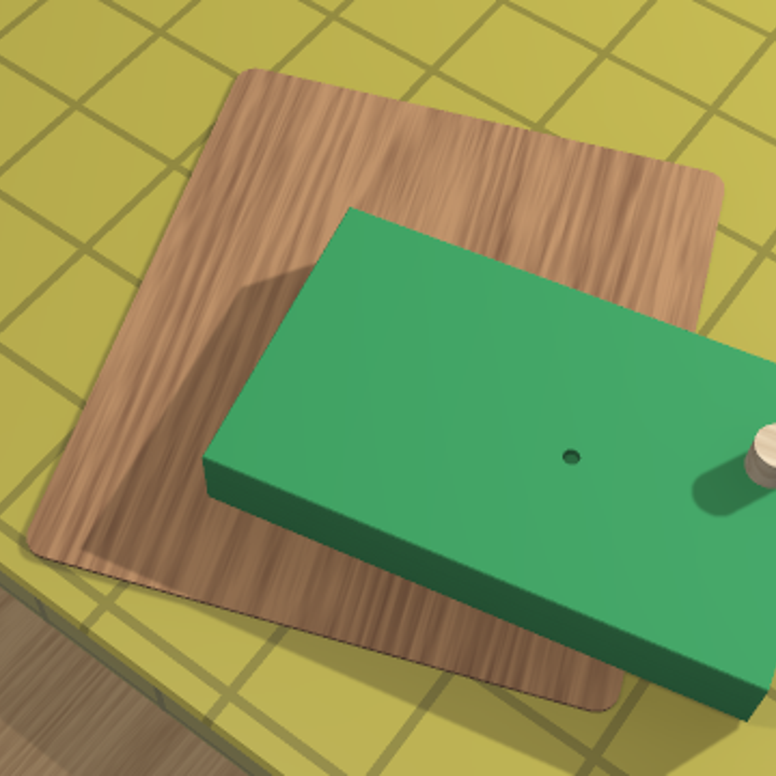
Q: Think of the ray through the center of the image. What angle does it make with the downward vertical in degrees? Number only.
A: 32
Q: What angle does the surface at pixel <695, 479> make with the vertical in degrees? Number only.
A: 90
